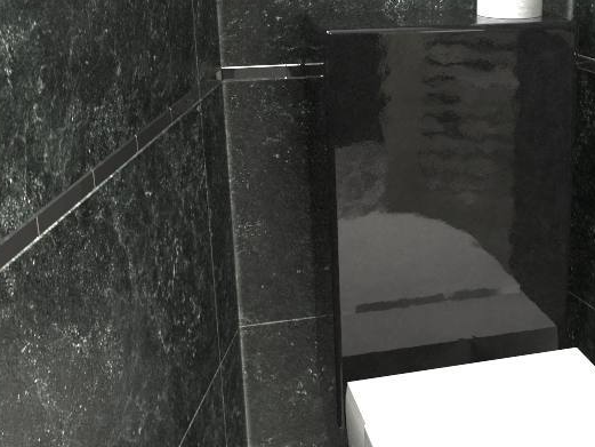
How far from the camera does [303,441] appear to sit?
7.55ft

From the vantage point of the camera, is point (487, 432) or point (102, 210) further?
point (487, 432)

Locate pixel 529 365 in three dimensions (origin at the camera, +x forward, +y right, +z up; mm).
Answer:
(1942, 454, -283)

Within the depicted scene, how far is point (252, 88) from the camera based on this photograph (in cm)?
203

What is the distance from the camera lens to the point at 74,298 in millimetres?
1296

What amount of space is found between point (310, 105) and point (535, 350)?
68cm

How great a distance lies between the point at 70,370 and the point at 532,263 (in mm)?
1016

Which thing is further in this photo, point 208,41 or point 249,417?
point 249,417

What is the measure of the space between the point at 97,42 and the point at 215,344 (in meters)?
0.78

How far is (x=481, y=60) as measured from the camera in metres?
1.82

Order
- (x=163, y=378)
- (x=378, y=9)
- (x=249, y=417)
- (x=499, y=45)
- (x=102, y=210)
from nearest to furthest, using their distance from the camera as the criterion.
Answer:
(x=102, y=210), (x=163, y=378), (x=499, y=45), (x=378, y=9), (x=249, y=417)

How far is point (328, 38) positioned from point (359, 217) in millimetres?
341

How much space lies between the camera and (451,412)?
176cm

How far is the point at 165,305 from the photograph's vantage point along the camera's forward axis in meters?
1.66

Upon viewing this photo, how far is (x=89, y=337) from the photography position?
53.0 inches

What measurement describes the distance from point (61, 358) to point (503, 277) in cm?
99

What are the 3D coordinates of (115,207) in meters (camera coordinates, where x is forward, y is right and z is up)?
(1.43, -0.24, 0.02)

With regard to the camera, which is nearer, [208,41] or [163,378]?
[163,378]

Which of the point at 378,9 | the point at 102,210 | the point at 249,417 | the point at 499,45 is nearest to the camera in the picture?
the point at 102,210

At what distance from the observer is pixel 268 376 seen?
7.33 feet

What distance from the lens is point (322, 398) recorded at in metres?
2.27

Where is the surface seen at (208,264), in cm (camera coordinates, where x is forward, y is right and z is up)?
(192, -16, -8)

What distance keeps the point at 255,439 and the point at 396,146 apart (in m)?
0.80
